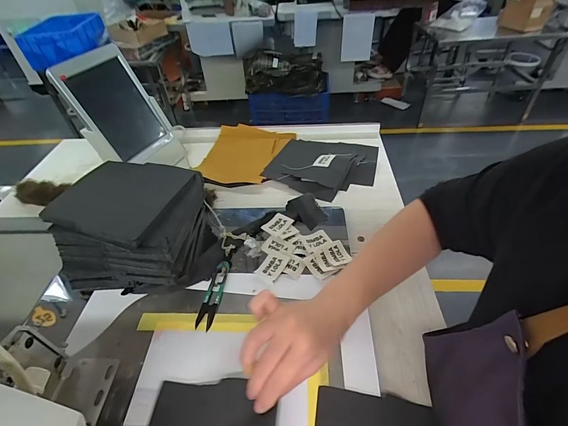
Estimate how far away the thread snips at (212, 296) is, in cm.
44.6
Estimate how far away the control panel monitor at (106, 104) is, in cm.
60.2
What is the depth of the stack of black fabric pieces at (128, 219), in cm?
47.7
